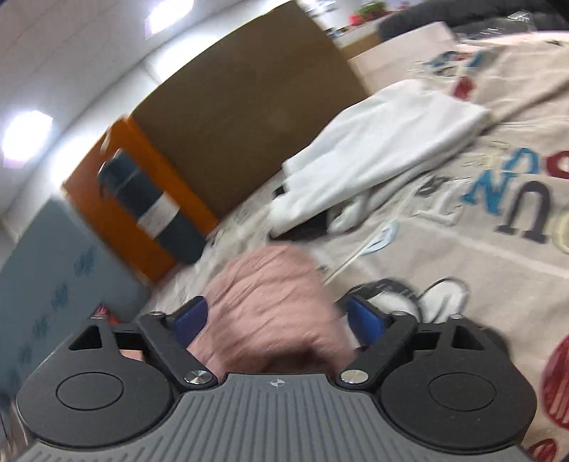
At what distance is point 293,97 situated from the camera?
44.2cm

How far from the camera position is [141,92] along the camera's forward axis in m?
2.999

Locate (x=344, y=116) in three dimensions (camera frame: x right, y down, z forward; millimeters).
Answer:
(92, -172, 337)

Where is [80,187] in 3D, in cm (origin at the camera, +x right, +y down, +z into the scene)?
(-35.1, -9.1, 37.0)

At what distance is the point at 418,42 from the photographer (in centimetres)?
40.2

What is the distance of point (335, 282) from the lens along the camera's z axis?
0.174 metres

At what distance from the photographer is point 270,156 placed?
476 mm

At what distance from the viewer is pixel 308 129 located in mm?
471

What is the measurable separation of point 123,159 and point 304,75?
0.351 metres

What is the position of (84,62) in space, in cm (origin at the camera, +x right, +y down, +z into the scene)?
(-207.6, -188.5, 179.2)

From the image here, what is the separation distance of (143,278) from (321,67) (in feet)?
1.732

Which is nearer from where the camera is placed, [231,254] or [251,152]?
[231,254]

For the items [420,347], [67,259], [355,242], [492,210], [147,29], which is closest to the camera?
[420,347]

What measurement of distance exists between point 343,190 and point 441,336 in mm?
155

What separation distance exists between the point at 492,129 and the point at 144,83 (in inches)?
161.40

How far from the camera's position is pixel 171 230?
39.5 cm

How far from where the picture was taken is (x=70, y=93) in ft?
6.756

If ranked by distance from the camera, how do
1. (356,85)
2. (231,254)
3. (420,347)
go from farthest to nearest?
(356,85) → (231,254) → (420,347)

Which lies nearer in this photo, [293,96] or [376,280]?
[376,280]

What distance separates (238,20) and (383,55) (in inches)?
163.65

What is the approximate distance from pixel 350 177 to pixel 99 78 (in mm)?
3729

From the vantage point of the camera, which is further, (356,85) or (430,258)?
(356,85)

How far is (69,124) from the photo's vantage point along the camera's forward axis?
262.5cm
